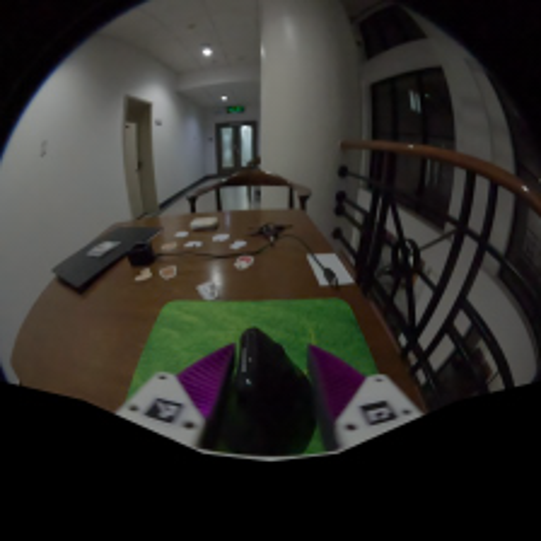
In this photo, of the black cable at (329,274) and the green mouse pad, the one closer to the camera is the green mouse pad.
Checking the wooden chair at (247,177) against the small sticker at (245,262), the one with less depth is the small sticker.
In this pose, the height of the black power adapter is 3.2 cm.
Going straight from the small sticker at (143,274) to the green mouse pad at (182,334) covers 18.6 cm.
